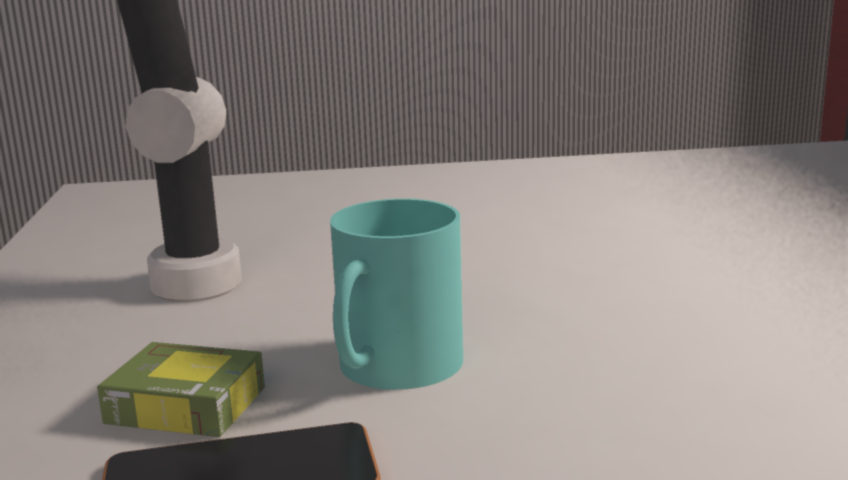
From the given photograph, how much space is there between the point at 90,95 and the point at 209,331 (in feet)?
6.567

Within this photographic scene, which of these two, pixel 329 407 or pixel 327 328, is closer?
pixel 329 407

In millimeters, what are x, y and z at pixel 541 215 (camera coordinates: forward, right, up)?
(1034, 124, 26)

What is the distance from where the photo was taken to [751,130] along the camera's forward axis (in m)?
3.189

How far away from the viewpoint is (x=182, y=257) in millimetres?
837

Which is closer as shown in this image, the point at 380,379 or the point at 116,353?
the point at 380,379

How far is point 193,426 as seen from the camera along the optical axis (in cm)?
61.9

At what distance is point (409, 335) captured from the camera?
658 mm

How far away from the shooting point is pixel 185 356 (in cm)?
66.6

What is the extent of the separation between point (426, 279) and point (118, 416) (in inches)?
8.62

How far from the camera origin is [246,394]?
650 mm

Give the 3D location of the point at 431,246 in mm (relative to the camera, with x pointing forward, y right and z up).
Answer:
(645, 5, -4)

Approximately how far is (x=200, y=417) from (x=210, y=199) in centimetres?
26.8

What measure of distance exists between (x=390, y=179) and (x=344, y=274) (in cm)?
57.3

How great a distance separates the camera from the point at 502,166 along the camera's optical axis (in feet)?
4.043

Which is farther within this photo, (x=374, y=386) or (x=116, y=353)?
(x=116, y=353)

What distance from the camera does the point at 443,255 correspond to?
0.654m
